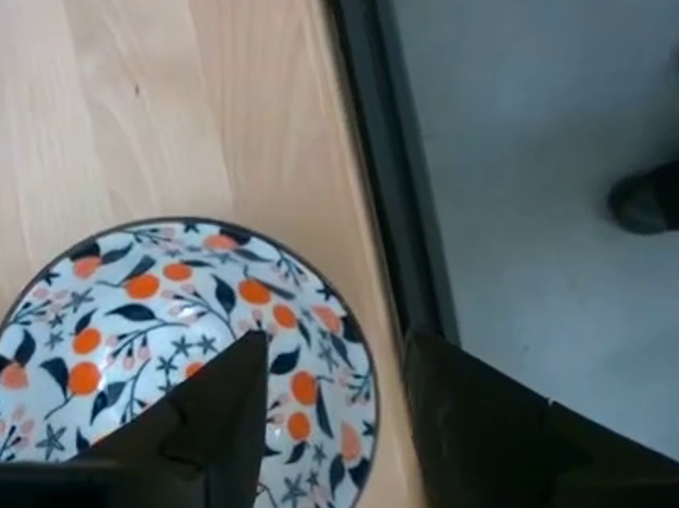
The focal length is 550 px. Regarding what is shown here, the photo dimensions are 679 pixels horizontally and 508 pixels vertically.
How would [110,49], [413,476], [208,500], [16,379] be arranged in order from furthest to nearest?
[413,476] > [110,49] > [16,379] > [208,500]

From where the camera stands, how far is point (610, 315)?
85.3 cm

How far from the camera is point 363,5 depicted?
224 mm

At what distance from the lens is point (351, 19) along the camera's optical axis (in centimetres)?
22.3

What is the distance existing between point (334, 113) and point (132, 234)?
0.343ft

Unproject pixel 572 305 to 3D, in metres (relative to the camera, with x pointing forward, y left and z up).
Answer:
(0.847, -0.336, -0.076)

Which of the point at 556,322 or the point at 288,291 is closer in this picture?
the point at 288,291

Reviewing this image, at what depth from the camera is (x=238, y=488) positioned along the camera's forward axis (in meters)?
0.08

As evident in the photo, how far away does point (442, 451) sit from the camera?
85 mm

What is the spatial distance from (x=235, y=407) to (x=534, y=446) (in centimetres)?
3.7

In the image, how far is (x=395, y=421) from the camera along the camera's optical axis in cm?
24.1

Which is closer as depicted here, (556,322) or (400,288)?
(400,288)

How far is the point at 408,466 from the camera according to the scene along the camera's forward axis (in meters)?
0.24

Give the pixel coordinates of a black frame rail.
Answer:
(391,172)

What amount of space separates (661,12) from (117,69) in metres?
0.89

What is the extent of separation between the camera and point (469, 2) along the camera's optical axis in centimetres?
79.1

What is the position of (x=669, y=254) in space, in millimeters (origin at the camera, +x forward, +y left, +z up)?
(859, -477, -2)

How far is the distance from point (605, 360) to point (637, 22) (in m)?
0.50
